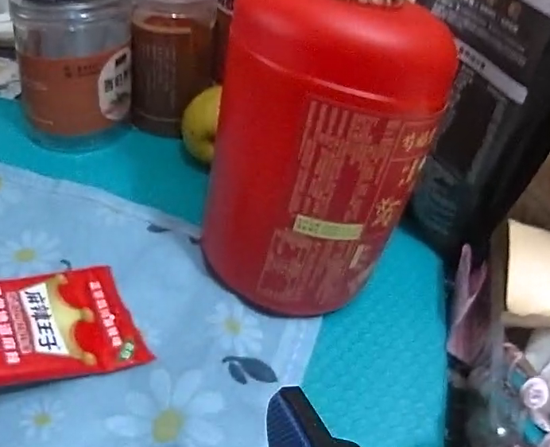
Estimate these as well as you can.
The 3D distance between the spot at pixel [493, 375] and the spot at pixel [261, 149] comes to 6.2 inches.
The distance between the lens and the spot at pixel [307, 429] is 3.9 inches.
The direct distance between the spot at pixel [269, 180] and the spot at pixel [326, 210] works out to 1.0 inches.
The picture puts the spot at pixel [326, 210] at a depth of 8.0 inches.
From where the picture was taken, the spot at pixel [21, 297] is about 7.7 inches away.
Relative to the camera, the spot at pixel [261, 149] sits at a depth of 7.8 inches.
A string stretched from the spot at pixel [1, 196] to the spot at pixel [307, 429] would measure 10.1 inches.
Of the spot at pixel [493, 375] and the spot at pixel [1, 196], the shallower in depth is the spot at pixel [493, 375].
